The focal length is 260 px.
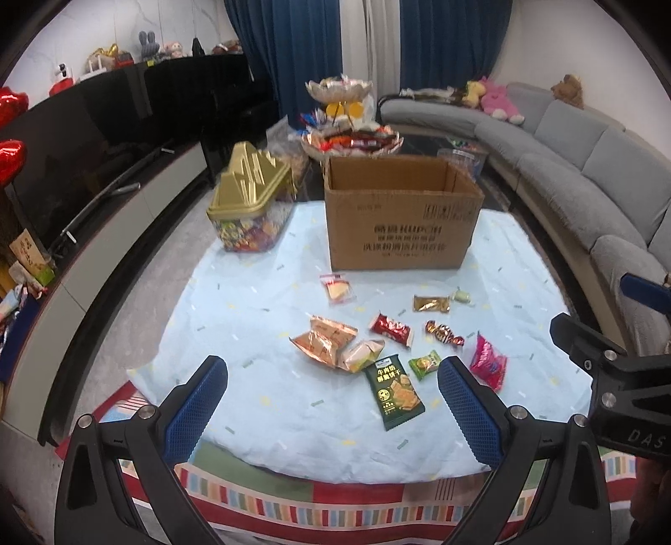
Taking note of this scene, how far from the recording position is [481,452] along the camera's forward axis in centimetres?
6.2

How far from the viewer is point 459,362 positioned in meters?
0.097

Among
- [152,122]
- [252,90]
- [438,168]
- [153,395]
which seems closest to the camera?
[153,395]

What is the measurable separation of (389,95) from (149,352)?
2687 mm

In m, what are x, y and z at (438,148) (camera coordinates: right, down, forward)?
(0.439, -0.568, 0.898)

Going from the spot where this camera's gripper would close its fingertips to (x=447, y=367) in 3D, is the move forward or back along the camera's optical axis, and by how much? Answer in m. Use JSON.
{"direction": "back", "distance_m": 0.031}

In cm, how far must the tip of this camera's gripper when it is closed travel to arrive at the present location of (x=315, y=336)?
18.5

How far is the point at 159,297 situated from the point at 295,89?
91.40 inches

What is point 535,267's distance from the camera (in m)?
0.411

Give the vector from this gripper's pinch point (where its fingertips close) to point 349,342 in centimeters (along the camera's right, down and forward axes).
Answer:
(2.3, 4.2, 20.9)

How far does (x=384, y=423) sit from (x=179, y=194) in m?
1.657

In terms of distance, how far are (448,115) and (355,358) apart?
204.0cm

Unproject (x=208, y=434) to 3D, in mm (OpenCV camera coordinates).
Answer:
(-159, 190, 261)

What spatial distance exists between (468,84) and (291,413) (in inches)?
115.55

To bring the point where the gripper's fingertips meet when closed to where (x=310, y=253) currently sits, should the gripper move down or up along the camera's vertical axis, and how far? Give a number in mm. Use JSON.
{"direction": "up", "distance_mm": 94}

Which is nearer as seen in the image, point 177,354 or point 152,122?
point 177,354

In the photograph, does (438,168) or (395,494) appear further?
(438,168)

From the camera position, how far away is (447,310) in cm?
36.2

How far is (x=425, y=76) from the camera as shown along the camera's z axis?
1.873 meters

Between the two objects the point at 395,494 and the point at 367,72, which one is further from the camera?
the point at 367,72

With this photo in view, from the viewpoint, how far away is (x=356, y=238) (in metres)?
0.383

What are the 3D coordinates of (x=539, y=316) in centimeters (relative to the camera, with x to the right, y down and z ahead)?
(35.6, 5.4, 33.8)

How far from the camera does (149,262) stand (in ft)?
3.879

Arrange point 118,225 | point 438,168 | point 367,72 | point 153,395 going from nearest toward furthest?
1. point 153,395
2. point 438,168
3. point 118,225
4. point 367,72

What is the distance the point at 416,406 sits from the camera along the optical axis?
0.273 m

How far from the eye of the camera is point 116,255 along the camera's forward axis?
2.977ft

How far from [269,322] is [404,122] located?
194.5 cm
